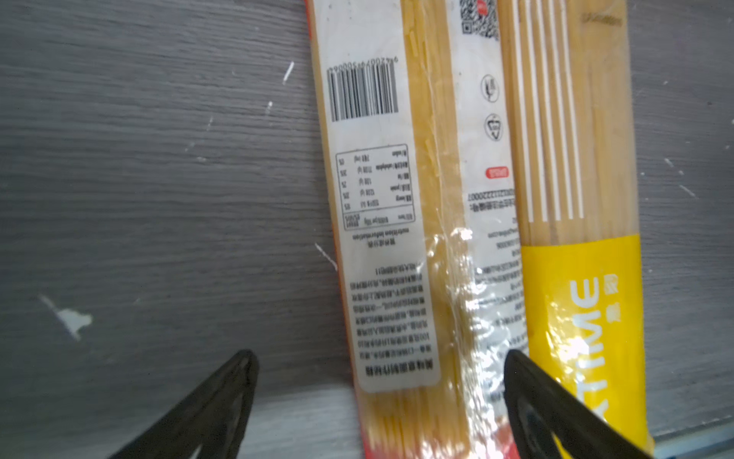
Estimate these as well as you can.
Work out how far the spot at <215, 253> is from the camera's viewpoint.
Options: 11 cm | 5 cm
11 cm
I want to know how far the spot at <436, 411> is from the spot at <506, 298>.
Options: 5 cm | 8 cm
5 cm
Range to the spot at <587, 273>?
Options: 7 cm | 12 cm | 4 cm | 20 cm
12 cm
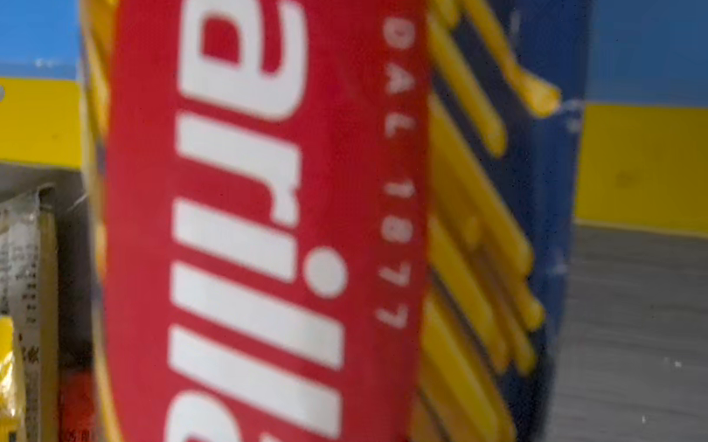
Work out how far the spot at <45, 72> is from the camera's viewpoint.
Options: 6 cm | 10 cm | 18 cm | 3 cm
18 cm
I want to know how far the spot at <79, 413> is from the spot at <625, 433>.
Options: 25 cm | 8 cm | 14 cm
25 cm
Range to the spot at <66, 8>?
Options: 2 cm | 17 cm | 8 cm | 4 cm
17 cm
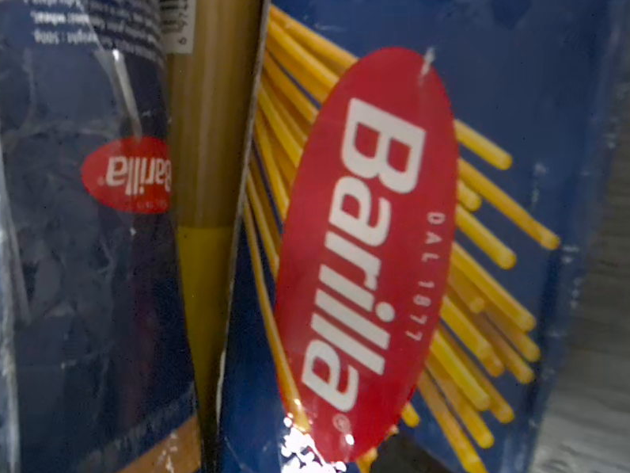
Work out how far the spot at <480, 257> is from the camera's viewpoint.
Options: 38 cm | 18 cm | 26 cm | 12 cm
12 cm
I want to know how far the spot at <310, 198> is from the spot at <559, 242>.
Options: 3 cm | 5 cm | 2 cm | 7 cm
5 cm
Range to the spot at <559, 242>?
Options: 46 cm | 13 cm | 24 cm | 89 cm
13 cm
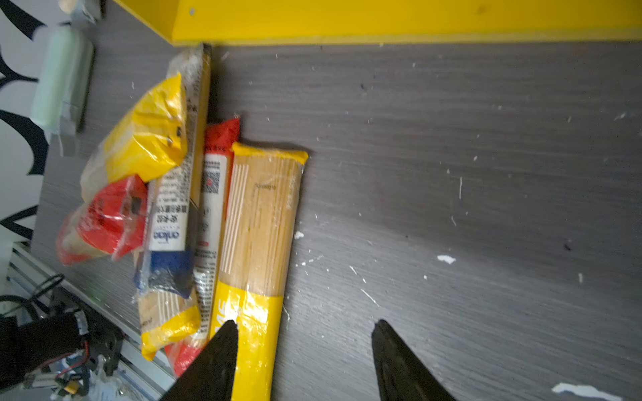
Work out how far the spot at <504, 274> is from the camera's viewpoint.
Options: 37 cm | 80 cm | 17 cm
17 cm
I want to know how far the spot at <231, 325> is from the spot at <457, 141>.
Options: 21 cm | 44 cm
21 cm
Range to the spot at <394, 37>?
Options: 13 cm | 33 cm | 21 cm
21 cm
